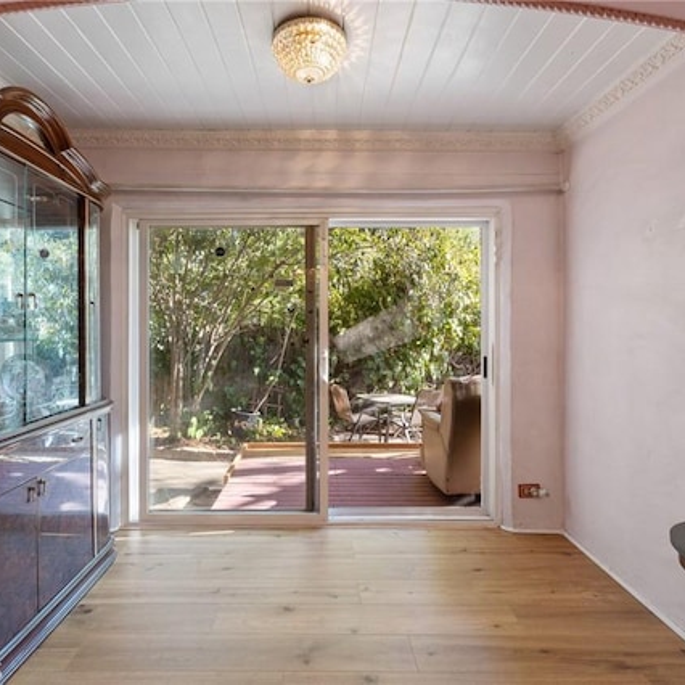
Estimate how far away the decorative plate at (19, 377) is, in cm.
207.3
